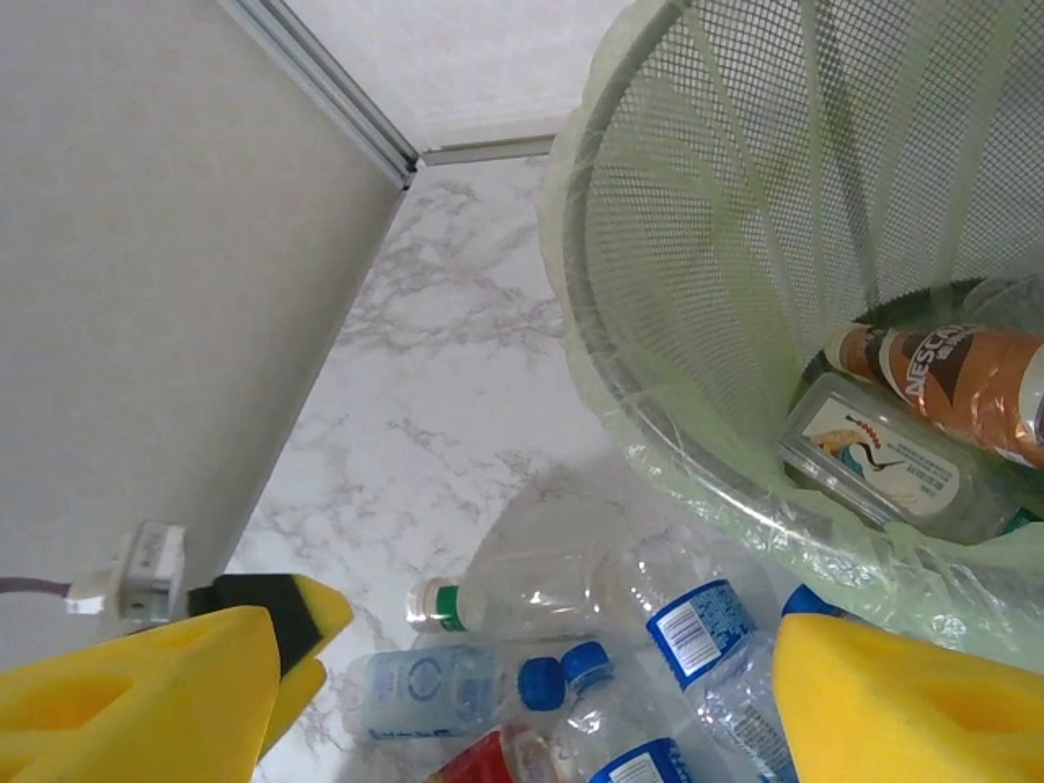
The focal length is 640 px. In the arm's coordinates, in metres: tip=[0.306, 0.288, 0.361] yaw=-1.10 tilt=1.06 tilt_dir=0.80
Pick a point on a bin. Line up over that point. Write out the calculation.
Bin: pixel (702, 278)
Where the gripper would land: (840, 745)
Error right in the picture ≈ 0.004 m
Error up in the picture ≈ 0.187 m
Picture right, in the arm's axes = (cos(yaw), sin(yaw)) = (cos(-1.10), sin(-1.10)) = (0.454, -0.891)
Picture up, in the arm's axes = (-sin(yaw), cos(yaw)) = (0.891, 0.454)
Move = error right · picture right + error up · picture up = 0.004 · (0.454, -0.891) + 0.187 · (0.891, 0.454) = (0.168, 0.081) m
Goal = tip + move = (0.306, 0.288) + (0.168, 0.081) = (0.474, 0.369) m
Length of the move = √(0.168² + 0.081²) = 0.187 m
Lined up to begin with (within 0.02 m)? 0.187 ≥ 0.02, so no
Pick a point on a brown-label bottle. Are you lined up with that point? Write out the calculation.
Brown-label bottle: pixel (946, 372)
Where the gripper would land: (840, 745)
Error right in the picture ≈ 0.096 m
Error up in the picture ≈ 0.155 m
Picture right, in the arm's axes = (cos(yaw), sin(yaw)) = (cos(-1.10), sin(-1.10)) = (0.454, -0.891)
Picture up, in the arm's axes = (-sin(yaw), cos(yaw)) = (0.891, 0.454)
Move = error right · picture right + error up · picture up = 0.096 · (0.454, -0.891) + 0.155 · (0.891, 0.454) = (0.182, -0.015) m
Goal = tip + move = (0.306, 0.288) + (0.182, -0.015) = (0.488, 0.273) m
Length of the move = √(0.182² + (-0.015)²) = 0.183 m
Lined up (within 0.02 m)? 0.183 ≥ 0.02, so no
